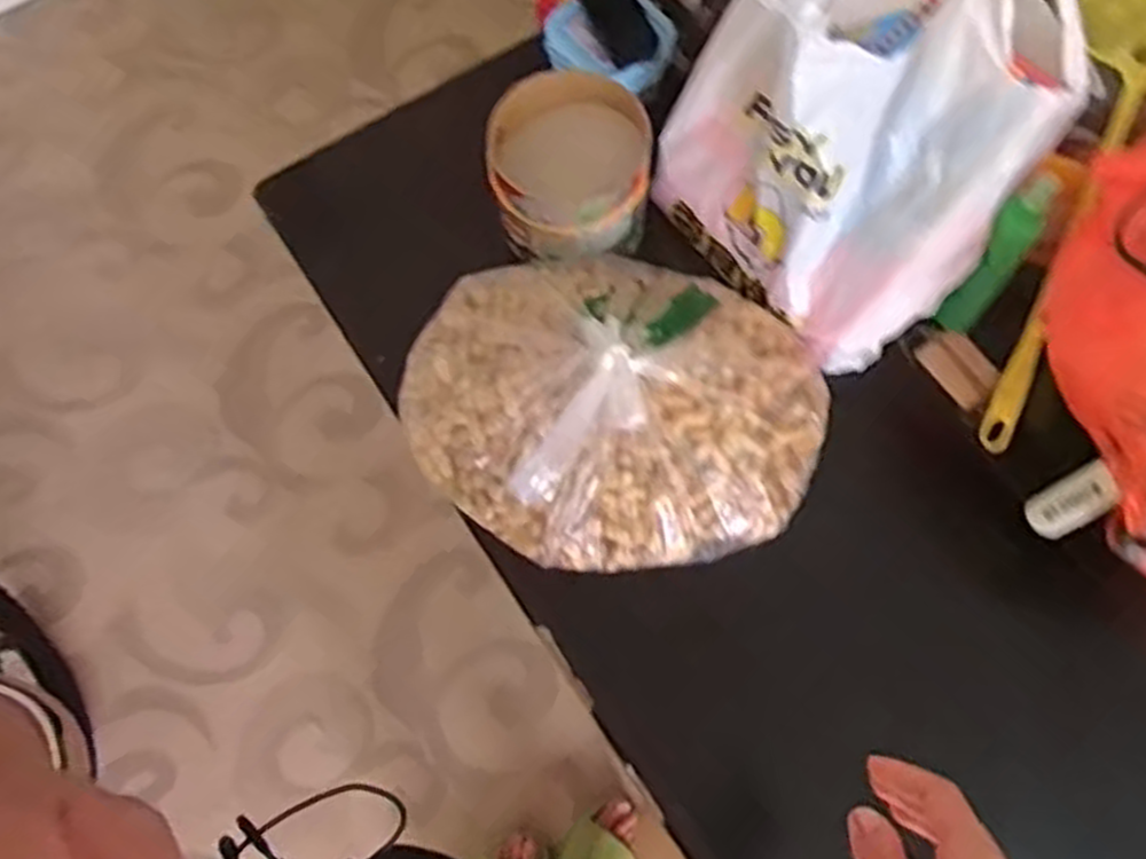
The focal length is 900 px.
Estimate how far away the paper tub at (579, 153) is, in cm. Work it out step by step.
Endpoints: (566, 70), (566, 259)
True size ≈ 17.9 cm
Size in the image = 259 − 70 = 189 px
Distance = focal length × true size ÷ size in the image = 900 × 17.9 ÷ 189 = 85.2 cm
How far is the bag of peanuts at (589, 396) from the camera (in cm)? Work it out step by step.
Endpoints: (399, 412), (829, 412)
True size ≈ 37.2 cm
Size in the image = 829 − 399 = 430 px
Distance = focal length × true size ÷ size in the image = 900 × 37.2 ÷ 430 = 77.9 cm
